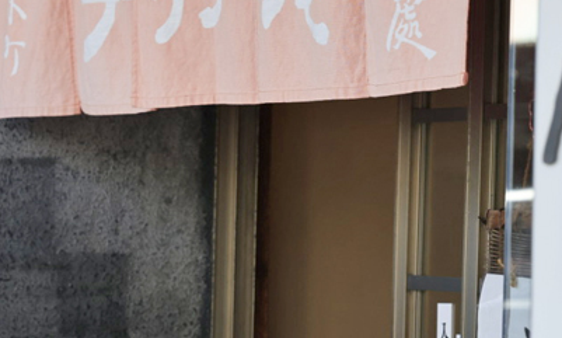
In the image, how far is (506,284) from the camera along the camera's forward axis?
362 centimetres

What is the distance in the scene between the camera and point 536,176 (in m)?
2.06

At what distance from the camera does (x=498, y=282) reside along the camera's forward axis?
168 inches

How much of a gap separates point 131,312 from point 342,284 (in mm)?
850

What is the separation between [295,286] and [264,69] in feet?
4.50

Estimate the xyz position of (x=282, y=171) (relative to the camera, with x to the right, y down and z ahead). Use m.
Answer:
(0.00, 0.01, 5.52)

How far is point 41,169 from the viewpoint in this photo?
17.2 ft

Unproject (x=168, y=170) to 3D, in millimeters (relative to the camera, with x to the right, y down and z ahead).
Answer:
(-447, 6, 5475)

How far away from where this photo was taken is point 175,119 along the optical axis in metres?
5.51

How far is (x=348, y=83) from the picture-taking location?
4097 millimetres

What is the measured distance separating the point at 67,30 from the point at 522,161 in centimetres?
198

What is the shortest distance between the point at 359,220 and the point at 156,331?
95 centimetres

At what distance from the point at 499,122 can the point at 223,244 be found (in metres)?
1.37

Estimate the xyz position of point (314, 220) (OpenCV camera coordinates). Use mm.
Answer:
(128, 200, 5349)

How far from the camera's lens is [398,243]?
16.2 ft

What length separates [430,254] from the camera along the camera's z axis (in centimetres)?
492

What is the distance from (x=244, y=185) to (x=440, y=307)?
41.5 inches

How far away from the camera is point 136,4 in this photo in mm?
4657
